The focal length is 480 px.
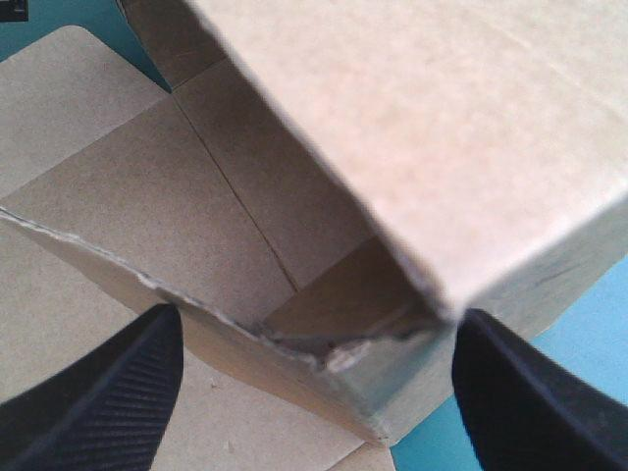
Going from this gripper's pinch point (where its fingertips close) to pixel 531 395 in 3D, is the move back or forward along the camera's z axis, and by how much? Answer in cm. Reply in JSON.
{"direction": "back", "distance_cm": 3.8}

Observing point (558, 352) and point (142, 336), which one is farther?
point (558, 352)

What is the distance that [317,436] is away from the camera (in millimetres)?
245

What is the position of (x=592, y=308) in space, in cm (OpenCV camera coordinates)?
(14.2, 4.9, 24.9)

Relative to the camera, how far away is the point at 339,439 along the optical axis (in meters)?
0.243

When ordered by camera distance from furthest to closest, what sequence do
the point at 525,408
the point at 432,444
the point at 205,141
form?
1. the point at 205,141
2. the point at 432,444
3. the point at 525,408

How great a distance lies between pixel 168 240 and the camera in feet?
0.992

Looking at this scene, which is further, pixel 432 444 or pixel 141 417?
pixel 432 444

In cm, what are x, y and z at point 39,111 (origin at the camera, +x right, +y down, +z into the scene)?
(-21.1, -7.8, 37.8)

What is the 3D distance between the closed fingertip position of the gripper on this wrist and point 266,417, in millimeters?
152

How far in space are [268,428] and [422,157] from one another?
191mm

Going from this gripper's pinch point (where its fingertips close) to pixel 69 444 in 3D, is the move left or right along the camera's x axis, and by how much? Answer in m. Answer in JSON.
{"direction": "left", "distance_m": 0.036}

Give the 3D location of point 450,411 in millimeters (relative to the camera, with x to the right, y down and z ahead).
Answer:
(68, 99, 242)

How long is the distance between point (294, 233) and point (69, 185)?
163 millimetres

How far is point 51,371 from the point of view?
0.947 feet

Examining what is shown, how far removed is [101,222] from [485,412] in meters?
0.277

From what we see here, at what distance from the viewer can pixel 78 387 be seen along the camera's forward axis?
8.1cm

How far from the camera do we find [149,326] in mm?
103

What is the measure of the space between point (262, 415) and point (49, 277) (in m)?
0.168

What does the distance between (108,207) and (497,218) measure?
27.6 cm

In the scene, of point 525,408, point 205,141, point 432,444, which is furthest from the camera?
point 205,141

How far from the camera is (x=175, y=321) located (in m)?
0.114

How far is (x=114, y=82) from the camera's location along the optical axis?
14.79 inches

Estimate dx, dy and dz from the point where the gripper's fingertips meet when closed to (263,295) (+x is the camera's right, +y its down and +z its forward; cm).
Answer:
(-3.0, 1.6, 15.6)

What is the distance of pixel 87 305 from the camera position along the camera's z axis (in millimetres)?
302

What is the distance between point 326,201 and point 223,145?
8.2cm

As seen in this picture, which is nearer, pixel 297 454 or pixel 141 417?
pixel 141 417
